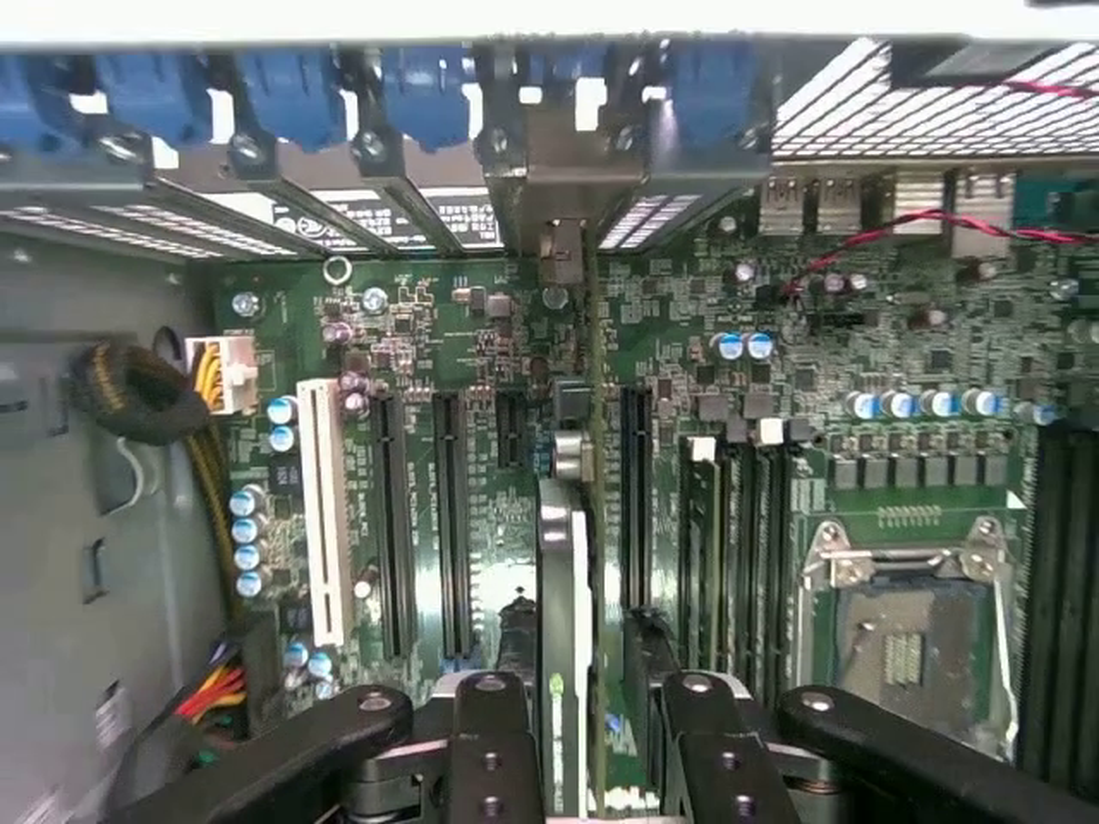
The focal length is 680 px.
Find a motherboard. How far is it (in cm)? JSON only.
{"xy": [807, 462], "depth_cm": 22.9}
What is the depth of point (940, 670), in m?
0.238
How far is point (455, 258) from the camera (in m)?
0.217
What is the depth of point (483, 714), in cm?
9.5
